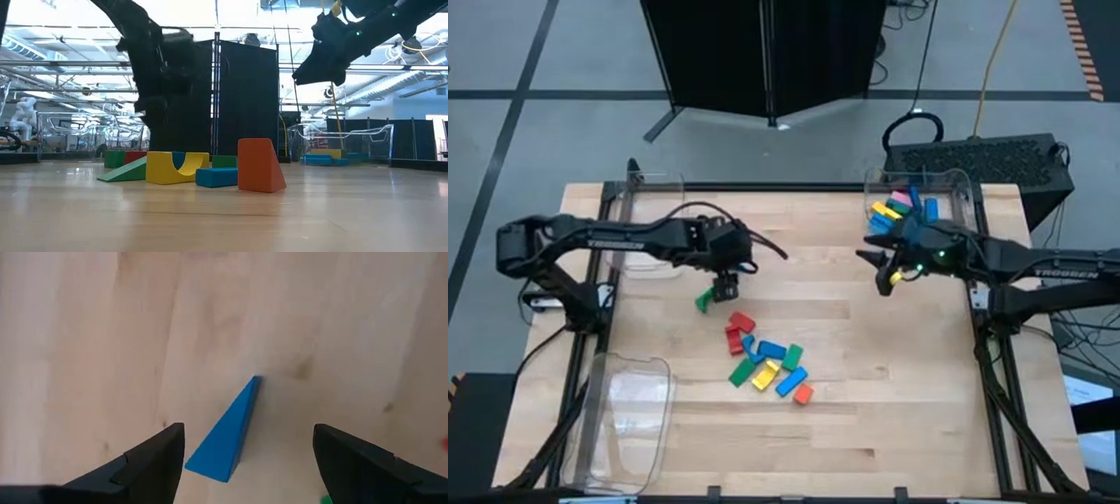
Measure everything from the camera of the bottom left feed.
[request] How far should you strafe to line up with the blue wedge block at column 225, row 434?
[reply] Close to 11 mm left.
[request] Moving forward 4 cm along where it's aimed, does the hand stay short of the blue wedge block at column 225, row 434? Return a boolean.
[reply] false
